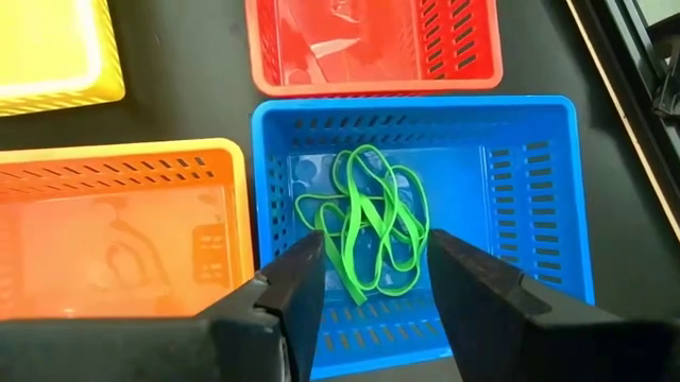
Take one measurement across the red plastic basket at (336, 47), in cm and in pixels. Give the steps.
Real size ≈ 11.4 cm
Opposite edges: (250, 48), (499, 48)
Size in pixels = 499 - 250 = 249 px
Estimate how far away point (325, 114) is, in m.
0.150
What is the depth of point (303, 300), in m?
0.076
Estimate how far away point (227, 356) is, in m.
0.039
